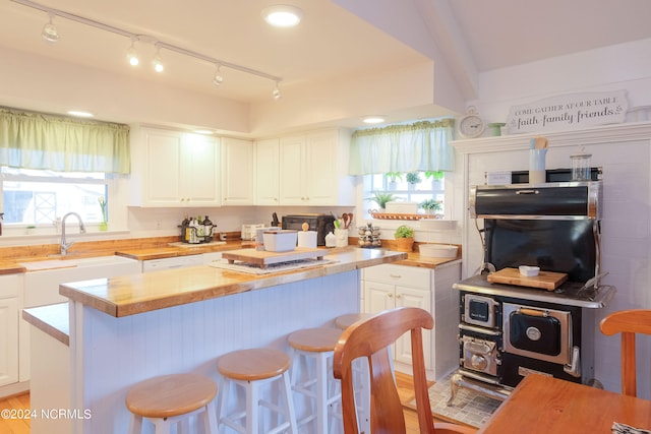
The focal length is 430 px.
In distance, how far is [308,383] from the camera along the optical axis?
211 cm

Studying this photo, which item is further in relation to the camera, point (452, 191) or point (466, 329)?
point (452, 191)

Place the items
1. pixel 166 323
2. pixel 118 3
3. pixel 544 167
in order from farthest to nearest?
pixel 544 167 → pixel 118 3 → pixel 166 323

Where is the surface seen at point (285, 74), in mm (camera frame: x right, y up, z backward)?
(-319, 1129, -3412)

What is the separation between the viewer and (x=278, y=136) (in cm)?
447

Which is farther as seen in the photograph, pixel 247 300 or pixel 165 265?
pixel 165 265

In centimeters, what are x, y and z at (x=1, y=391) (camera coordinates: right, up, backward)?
(-220, -119, -292)

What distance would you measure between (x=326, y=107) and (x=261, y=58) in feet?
2.65

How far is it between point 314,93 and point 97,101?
1.74 meters

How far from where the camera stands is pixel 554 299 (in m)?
2.38

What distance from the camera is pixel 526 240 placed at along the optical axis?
2.97 m

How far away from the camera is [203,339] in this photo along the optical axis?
1845 mm

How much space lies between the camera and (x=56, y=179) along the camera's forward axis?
12.3ft

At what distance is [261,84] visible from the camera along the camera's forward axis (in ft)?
12.2

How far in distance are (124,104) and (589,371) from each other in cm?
384

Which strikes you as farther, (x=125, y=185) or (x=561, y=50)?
(x=125, y=185)

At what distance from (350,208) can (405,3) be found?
2082 millimetres

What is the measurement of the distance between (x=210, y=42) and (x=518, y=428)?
2.66 metres

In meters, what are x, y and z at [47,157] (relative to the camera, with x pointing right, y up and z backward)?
(-2.30, 0.50, -3.56)

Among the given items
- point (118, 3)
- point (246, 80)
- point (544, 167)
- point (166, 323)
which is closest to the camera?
point (166, 323)

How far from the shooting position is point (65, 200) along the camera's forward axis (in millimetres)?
3818

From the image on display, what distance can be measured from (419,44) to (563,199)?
4.43ft

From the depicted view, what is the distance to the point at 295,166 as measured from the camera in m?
4.34
